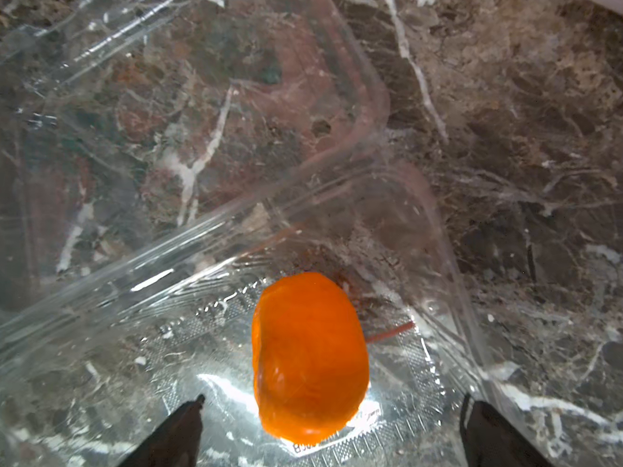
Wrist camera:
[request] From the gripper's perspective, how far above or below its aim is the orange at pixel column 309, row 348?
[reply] Roughly 0.6 centimeters up.
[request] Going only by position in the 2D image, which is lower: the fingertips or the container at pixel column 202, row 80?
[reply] In the 2D image, the fingertips appear lower than the container at pixel column 202, row 80.
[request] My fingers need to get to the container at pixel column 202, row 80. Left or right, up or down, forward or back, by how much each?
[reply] The move is 6.6 centimeters to the left, 8.2 centimeters up and 10.9 centimeters forward.
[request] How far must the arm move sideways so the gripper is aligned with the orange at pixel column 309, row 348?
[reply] I'd say 0.8 centimeters to the left.
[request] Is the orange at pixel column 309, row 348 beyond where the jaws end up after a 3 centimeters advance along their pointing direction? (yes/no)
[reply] no
